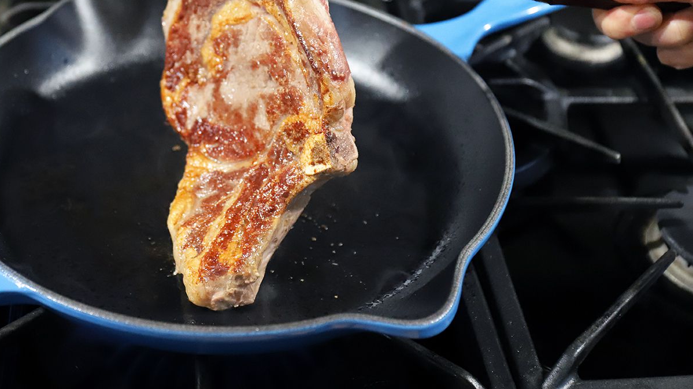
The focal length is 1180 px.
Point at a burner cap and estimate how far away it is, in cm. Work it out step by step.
Location: (580, 40)
Opposite edges: (551, 24), (619, 59)
Apparent size = √((619 − 551)² + (59 − 24)²) = 76 px
Physical size ≈ 4.9 cm
Distance = focal length × physical size ÷ apparent size = 1180 × 4.9 ÷ 76 = 76.1 cm
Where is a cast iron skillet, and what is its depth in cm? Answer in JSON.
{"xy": [117, 176], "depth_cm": 65.6}
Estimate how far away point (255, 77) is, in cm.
61.8
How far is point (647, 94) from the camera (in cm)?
70.3
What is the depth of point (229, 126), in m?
0.63
